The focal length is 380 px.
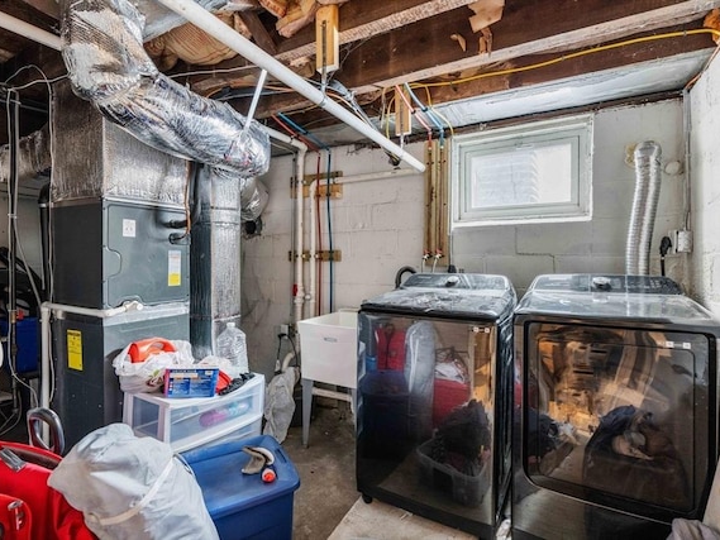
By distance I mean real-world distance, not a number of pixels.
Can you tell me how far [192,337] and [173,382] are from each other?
2.62ft

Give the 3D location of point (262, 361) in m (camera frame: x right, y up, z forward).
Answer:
(-0.93, -0.87, 3.68)

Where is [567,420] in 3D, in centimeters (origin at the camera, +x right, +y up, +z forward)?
(84, -61, 155)

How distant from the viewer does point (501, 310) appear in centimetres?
178

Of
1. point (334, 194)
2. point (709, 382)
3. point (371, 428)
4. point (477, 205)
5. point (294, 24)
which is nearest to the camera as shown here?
point (709, 382)

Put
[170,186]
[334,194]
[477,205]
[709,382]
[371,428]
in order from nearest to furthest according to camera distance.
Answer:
[709,382] < [371,428] < [170,186] < [477,205] < [334,194]

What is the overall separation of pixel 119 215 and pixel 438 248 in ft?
6.61

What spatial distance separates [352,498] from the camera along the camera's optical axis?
2.13 m

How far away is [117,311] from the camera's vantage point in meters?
2.01

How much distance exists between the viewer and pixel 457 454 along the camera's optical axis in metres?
1.74

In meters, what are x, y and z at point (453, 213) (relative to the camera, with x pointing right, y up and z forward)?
(0.68, 0.41, 2.78)

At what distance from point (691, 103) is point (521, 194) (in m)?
0.96

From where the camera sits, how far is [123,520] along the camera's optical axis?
1.00 meters

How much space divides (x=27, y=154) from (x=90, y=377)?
1518mm

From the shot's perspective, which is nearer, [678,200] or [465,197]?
[678,200]

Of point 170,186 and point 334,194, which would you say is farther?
point 334,194

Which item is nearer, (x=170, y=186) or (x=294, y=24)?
(x=294, y=24)

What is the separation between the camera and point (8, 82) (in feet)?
7.45

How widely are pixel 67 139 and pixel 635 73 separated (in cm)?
306

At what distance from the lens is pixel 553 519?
5.14ft

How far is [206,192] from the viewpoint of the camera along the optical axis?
249cm

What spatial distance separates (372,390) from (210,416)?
826 millimetres

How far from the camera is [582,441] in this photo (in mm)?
1525
